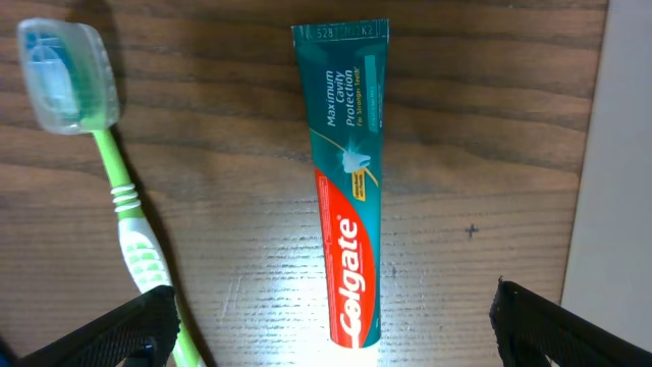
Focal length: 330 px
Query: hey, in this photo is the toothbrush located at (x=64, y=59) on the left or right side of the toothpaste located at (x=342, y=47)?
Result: left
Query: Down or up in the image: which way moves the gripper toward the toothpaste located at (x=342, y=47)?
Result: up
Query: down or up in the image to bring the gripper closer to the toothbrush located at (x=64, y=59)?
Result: up
